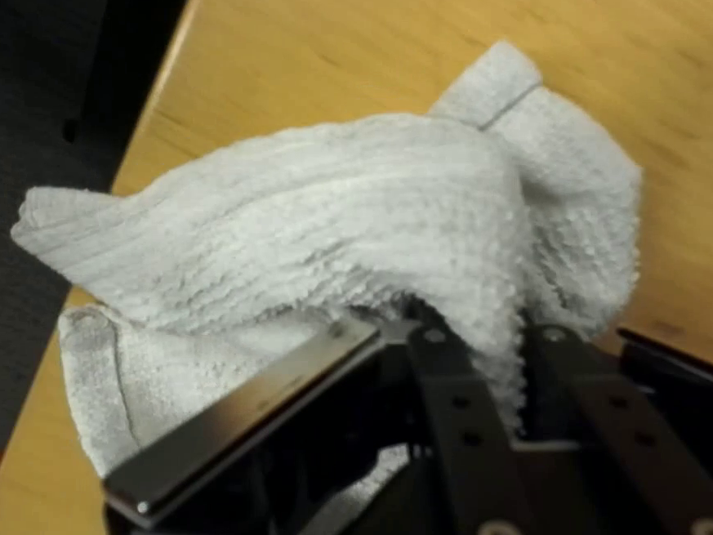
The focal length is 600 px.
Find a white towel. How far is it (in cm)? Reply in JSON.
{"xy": [460, 206], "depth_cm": 14.0}
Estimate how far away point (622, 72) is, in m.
0.17
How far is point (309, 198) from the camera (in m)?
0.15
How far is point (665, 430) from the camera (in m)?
0.10
